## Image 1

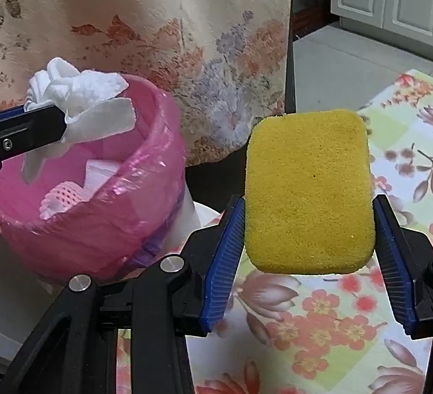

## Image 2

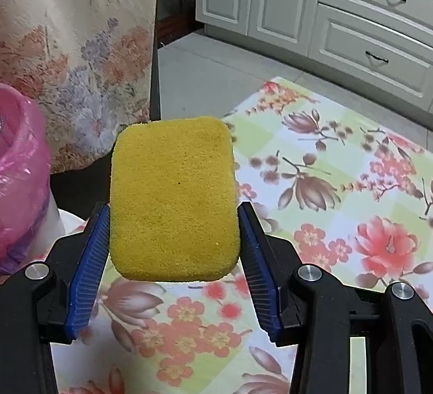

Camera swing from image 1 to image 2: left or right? right
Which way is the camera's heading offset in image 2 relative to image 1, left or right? right
